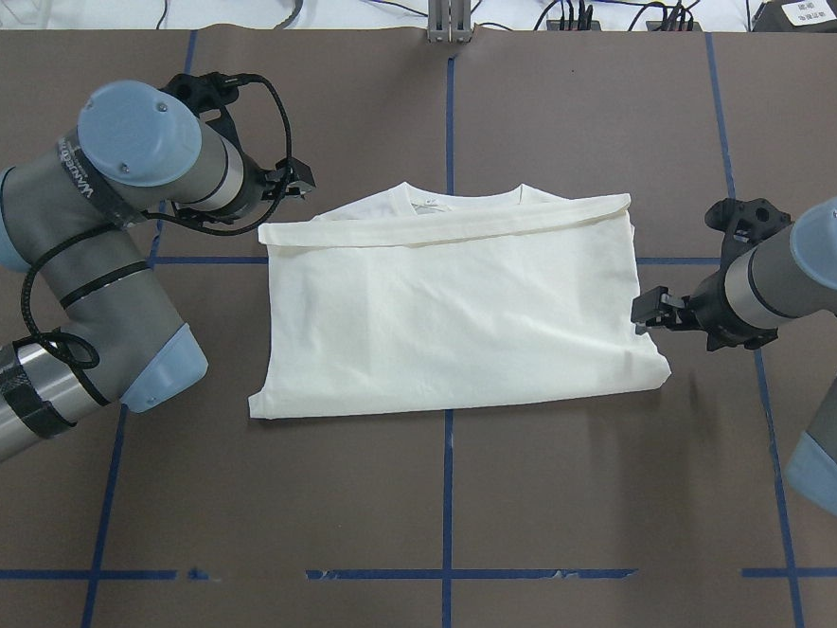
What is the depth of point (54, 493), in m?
0.785
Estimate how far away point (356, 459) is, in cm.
80.2
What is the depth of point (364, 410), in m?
0.814
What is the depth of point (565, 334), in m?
0.837
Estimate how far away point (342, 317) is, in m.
0.852
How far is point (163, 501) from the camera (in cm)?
78.7
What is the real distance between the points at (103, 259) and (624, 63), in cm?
81.4
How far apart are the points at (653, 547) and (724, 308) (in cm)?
30.1
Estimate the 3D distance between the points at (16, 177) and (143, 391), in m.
0.190
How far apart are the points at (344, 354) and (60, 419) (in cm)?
35.0
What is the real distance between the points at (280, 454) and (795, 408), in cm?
64.0
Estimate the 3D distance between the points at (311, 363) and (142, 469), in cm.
23.4
